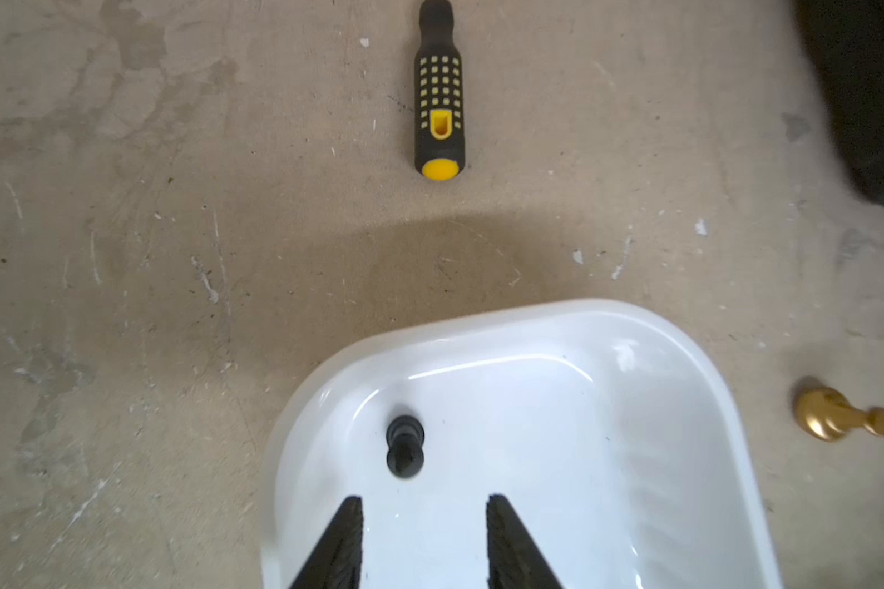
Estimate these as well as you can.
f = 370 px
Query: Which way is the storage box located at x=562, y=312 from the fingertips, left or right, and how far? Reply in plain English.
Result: Maybe 4.6 centimetres right.
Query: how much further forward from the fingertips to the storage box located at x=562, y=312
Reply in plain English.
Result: 5.2 centimetres forward.
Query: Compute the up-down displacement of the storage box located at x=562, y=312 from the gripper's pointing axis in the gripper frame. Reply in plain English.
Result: Move 2.8 centimetres up.
